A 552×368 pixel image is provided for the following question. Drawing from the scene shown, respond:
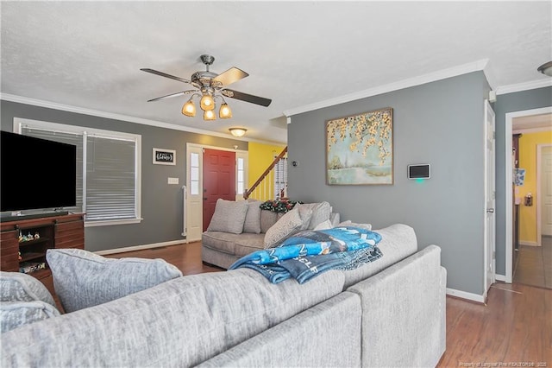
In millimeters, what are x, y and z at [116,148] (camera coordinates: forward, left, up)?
(4957, 2820, 631)

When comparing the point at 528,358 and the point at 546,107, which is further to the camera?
the point at 546,107

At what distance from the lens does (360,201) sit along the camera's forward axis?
153 inches

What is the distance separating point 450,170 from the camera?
10.1 ft

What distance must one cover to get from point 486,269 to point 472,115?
1.67m

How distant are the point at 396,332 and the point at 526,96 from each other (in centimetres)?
371

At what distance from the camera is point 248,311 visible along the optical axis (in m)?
0.82

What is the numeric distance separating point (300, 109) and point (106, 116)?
10.9 ft

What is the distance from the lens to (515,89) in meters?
3.46

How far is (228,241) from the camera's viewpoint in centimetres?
369

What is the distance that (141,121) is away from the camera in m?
5.26

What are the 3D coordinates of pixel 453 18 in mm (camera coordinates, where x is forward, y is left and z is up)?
(2146, -1353, 1261)

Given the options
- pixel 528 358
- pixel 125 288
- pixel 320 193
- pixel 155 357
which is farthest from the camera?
pixel 320 193

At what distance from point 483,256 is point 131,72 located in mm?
4266

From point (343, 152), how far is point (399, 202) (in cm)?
104

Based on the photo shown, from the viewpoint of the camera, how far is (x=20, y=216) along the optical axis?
3264mm

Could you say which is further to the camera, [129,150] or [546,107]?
[129,150]

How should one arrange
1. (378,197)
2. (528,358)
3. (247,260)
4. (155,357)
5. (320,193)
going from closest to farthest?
1. (155,357)
2. (247,260)
3. (528,358)
4. (378,197)
5. (320,193)

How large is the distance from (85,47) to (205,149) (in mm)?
3723

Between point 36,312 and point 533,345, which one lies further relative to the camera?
point 533,345

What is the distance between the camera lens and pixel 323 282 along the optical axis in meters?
1.04

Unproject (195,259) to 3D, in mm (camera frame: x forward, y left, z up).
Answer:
(4547, 1304, -1220)

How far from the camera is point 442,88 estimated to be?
315cm
